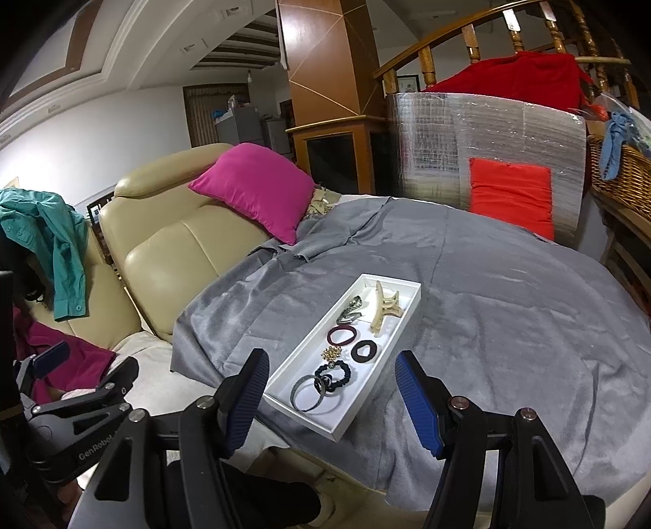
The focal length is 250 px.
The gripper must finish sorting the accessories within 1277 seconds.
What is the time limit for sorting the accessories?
The time limit is 1277 seconds.

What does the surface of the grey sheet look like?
It is plain grey with creases and wrinkles.

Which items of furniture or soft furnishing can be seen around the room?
Cream sofa, cushions, grey sheet, wicker basket

If you measured from the camera, would point (x=403, y=281) or the red cushion at pixel (x=511, y=191) be closer?
Point (x=403, y=281) is closer.

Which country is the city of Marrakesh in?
Marrakesh is in Morocco.

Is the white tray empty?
No, it has several small accessories in it.

How far into the scene is the long white tray at pixel (x=400, y=326), counting from the camera, in inches?
I'd say 16.1 inches.

